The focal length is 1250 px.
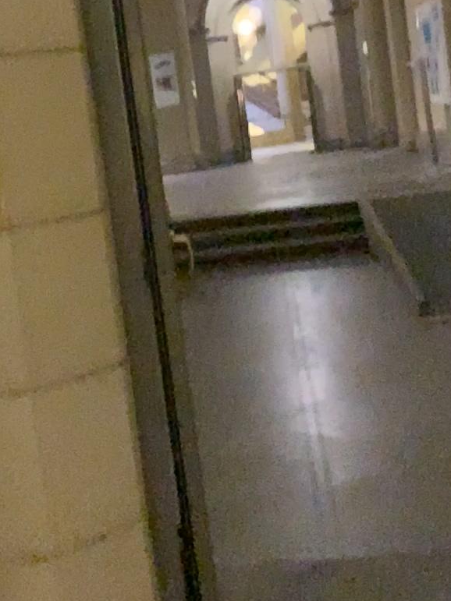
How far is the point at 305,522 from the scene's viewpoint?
437 cm

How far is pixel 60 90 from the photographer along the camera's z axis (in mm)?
3046

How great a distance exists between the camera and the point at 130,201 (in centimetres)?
333

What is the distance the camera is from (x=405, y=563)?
13.0 feet

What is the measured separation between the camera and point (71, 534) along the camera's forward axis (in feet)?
10.1

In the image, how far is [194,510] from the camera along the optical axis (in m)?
4.31

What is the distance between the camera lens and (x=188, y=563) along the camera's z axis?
11.9 feet

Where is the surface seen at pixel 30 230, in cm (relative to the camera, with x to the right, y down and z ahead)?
(-47, -17, 300)

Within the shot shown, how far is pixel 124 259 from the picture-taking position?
10.8ft

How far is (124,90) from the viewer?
330cm
